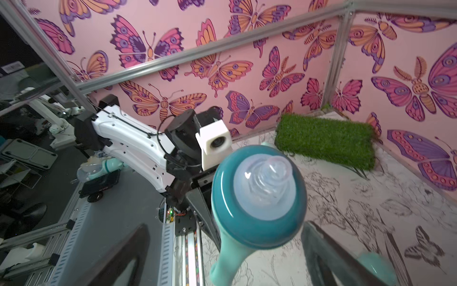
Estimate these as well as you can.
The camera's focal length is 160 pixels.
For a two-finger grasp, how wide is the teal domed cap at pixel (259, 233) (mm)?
61
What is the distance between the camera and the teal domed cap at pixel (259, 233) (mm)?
93
